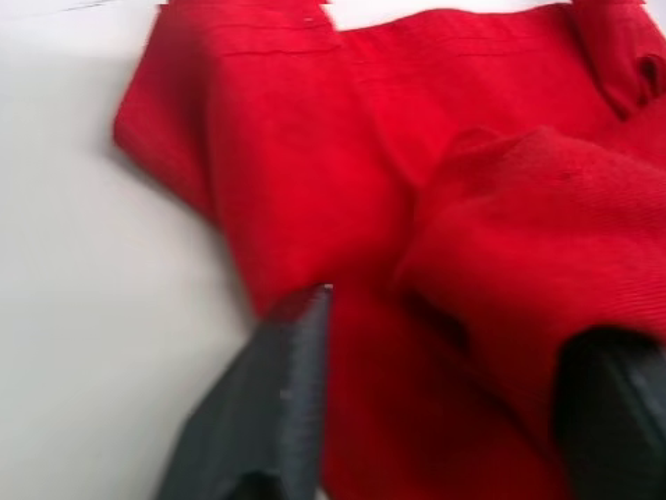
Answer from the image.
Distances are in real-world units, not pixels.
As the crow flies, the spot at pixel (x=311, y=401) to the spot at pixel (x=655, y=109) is 13.9 centimeters.
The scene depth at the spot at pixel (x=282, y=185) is 10.2 centimeters.
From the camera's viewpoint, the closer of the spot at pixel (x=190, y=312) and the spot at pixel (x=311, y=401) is the spot at pixel (x=311, y=401).
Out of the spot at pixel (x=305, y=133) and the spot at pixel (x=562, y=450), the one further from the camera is the spot at pixel (x=305, y=133).
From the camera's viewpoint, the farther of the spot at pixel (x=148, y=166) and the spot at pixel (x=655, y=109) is the spot at pixel (x=655, y=109).
